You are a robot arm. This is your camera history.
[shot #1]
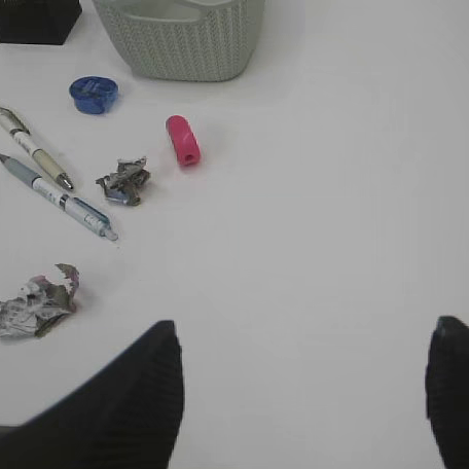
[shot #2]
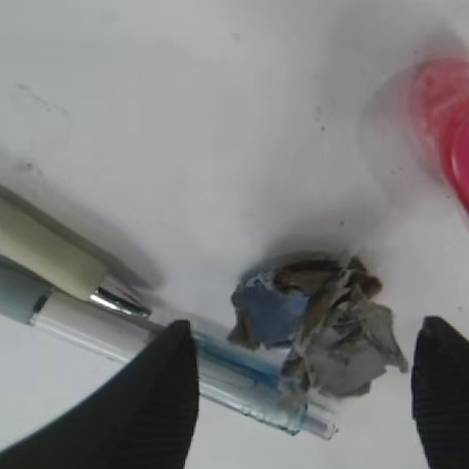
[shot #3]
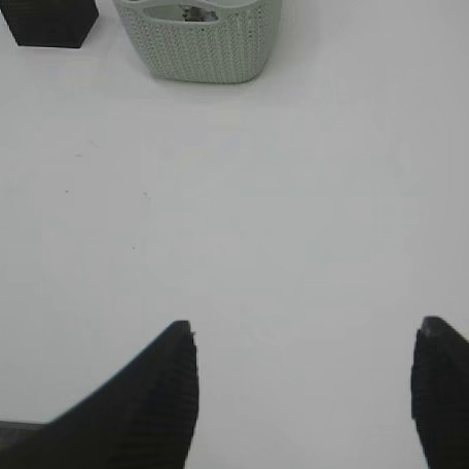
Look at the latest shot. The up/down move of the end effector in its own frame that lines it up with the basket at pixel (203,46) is 3.1 centimetres up.
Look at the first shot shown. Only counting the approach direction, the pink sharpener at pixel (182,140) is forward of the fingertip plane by 31.9 centimetres.
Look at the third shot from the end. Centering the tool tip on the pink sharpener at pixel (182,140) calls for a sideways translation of 9.5 centimetres to the left.
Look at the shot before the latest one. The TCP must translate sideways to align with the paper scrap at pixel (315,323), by 0.3 centimetres to the right.
